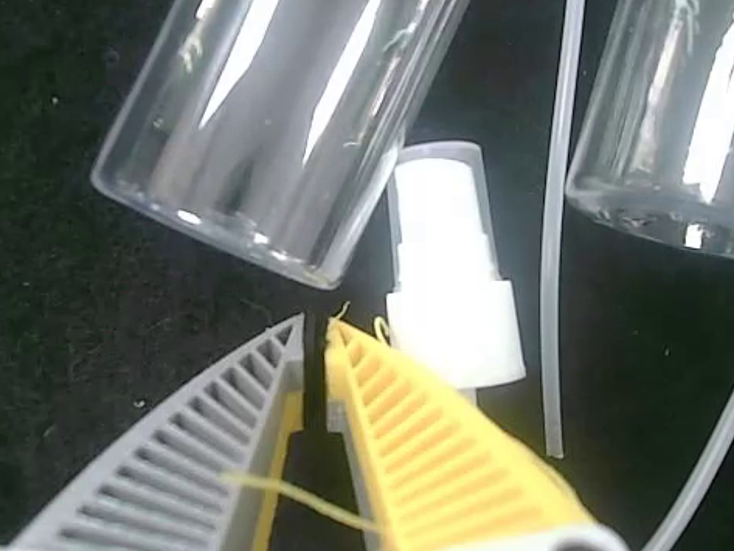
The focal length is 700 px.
Input: Which sits in front relative to the camera, the spot at column 87, row 446 or the spot at column 733, row 92?
Output: The spot at column 733, row 92.
Input: Find the distance between the spot at column 273, row 222 and the spot at column 660, row 10.
Output: 2.8 inches.
Input: Estimate the distance between the camera and the spot at column 660, row 10.
Output: 4.3 inches.
